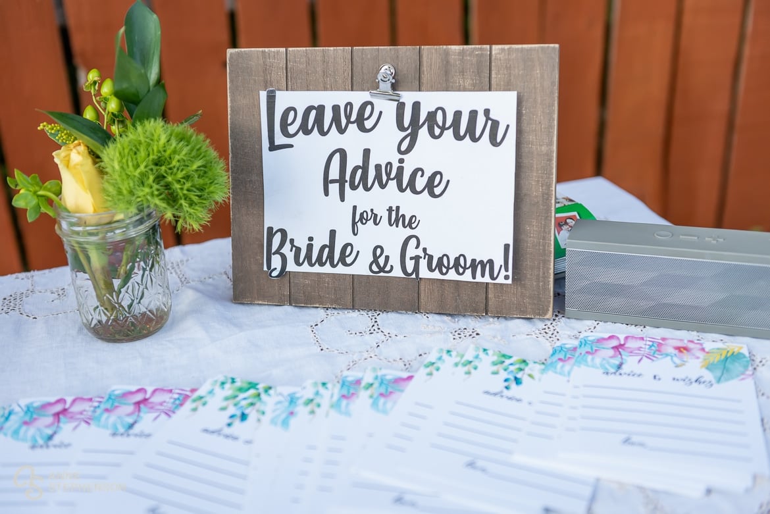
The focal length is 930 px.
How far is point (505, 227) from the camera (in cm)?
64.7
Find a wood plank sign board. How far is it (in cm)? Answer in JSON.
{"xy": [395, 177], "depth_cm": 65.9}
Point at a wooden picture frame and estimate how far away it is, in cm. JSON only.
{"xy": [410, 77], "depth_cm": 64.6}
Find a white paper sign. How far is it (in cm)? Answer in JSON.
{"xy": [389, 185], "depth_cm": 66.1}
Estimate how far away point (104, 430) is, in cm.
55.2
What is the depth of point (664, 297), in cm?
63.1
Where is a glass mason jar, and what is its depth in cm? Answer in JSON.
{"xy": [118, 273], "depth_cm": 62.7}
